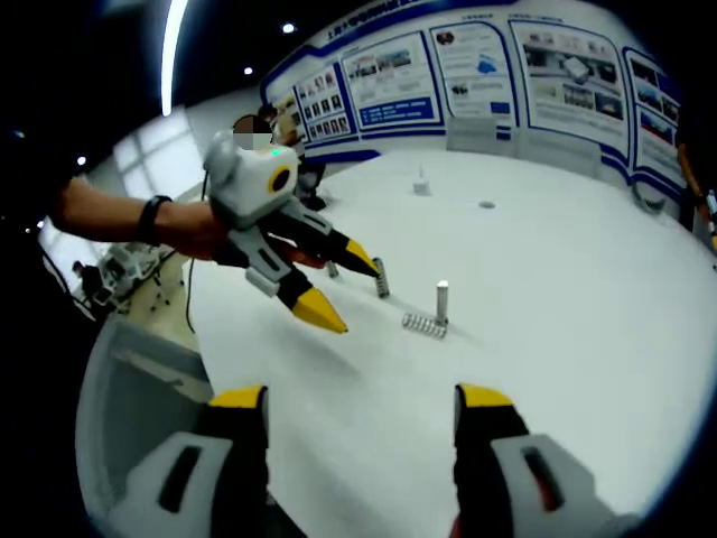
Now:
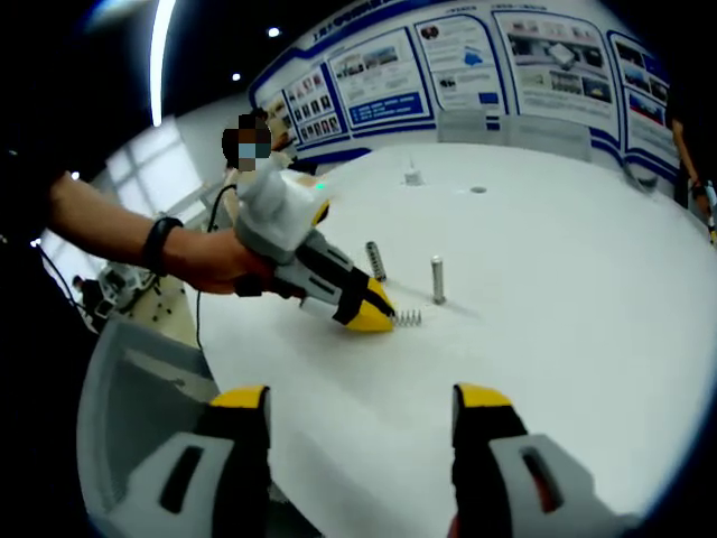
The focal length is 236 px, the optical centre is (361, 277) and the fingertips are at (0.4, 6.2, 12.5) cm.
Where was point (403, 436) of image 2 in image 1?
[401, 446]
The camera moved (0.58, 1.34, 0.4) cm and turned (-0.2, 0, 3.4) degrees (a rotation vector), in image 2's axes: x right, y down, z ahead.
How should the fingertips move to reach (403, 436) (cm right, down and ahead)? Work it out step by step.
Match in image 1: (401, 446)
Lens distortion: too large to triangulate
Estimated depth ≈ 15.5 cm
Right of the camera ≈ 3.3 cm
Down from the camera ≈ 12.7 cm
From the fingertips = (right, down, depth) - fingertips = (3.3, 12.7, 15.5) - (0.4, 6.2, 12.5) = (2.9, 6.5, 3.0) cm
Would the fingertips close on that exact spot? no
